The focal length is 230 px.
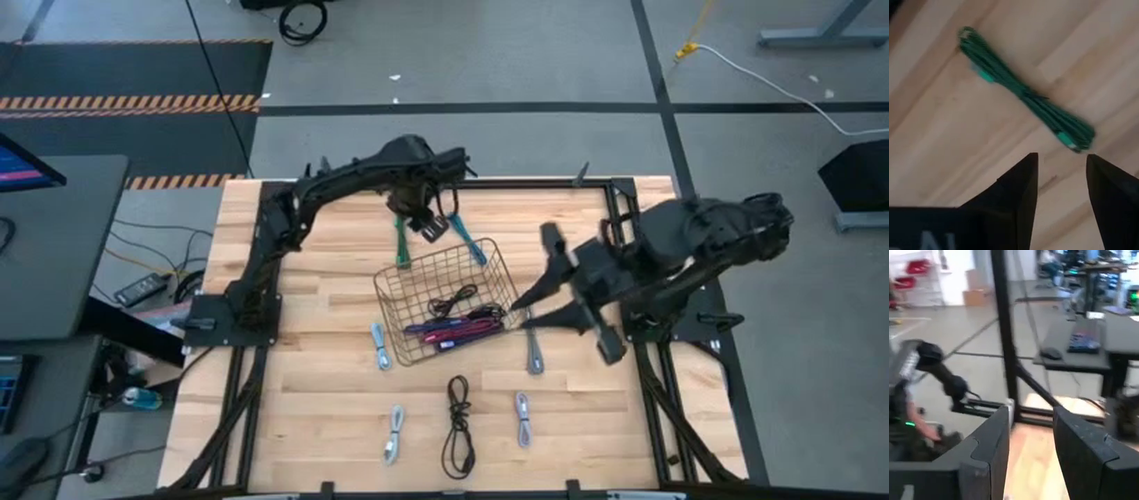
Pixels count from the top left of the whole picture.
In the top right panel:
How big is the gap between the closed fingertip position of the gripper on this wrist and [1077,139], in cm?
13.5

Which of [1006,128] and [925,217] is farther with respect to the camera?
[1006,128]

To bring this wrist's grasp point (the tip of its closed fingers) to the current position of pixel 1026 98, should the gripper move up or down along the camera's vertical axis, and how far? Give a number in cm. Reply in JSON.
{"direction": "up", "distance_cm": 4.6}

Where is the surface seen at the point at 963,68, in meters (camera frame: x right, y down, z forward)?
(-0.051, -0.058, 0.241)

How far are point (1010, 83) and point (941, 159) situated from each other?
0.136m

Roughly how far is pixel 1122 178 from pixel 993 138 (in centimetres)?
20.1

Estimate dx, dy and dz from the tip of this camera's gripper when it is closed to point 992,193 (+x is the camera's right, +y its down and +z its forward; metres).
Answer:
(-0.031, 0.000, -0.040)

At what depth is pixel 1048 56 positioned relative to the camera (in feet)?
0.710

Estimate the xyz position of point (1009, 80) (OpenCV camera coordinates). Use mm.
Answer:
(-4, -44, 224)

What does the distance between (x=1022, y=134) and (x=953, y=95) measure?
0.281 feet

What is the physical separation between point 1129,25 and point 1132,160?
0.141 metres

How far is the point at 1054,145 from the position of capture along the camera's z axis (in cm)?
25.1

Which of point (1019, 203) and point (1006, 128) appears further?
point (1006, 128)

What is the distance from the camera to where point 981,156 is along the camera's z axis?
0.278 meters

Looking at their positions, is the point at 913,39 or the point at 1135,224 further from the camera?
the point at 913,39

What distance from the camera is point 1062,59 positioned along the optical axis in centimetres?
21.4

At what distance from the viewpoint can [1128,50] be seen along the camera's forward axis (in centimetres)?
19.7

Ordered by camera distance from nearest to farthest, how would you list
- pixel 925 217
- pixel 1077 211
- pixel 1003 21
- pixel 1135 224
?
pixel 925 217, pixel 1135 224, pixel 1003 21, pixel 1077 211

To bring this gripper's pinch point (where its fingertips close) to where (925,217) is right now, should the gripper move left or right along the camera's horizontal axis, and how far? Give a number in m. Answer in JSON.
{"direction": "left", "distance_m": 0.039}

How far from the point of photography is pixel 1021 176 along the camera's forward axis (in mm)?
79

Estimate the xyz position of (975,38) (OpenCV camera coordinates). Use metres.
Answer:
(-0.035, -0.081, 0.216)

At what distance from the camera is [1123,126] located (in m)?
0.225

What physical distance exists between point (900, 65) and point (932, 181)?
0.149 meters

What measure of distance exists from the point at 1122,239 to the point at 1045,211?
0.238 meters

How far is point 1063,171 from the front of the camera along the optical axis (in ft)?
0.858

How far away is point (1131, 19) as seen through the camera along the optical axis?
187 millimetres

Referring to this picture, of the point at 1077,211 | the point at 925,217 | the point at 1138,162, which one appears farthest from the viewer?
the point at 1077,211
